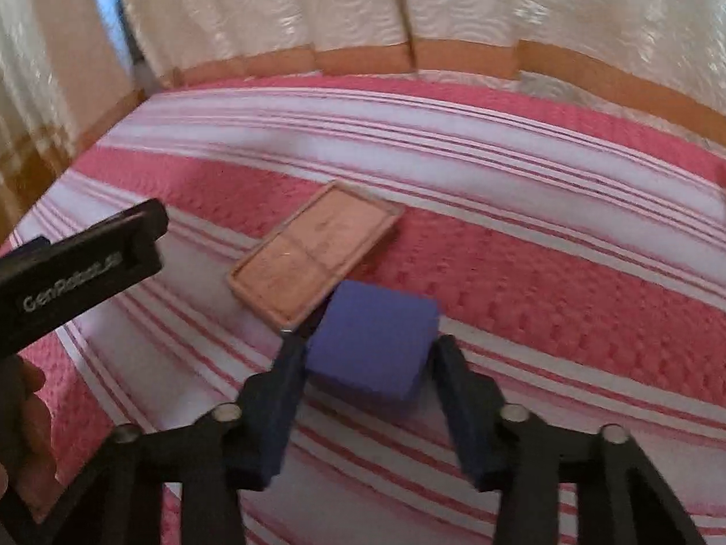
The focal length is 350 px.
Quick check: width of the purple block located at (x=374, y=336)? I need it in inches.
1.5 in.
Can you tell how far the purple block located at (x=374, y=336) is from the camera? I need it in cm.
11.4 cm.
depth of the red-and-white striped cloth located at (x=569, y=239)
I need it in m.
0.152 m.
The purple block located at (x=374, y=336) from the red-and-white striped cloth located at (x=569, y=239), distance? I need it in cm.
10.9 cm.
